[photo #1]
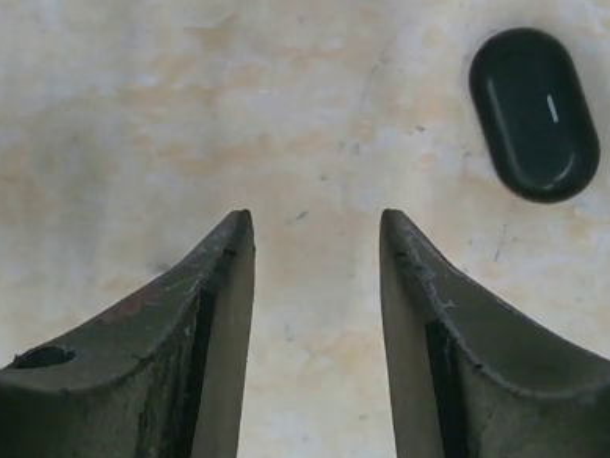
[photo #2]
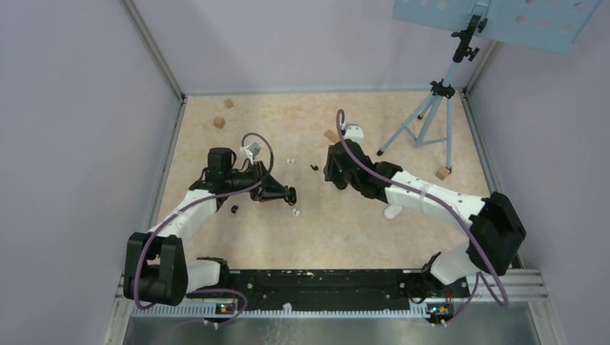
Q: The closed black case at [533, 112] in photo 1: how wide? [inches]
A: Approx. 1.5 in
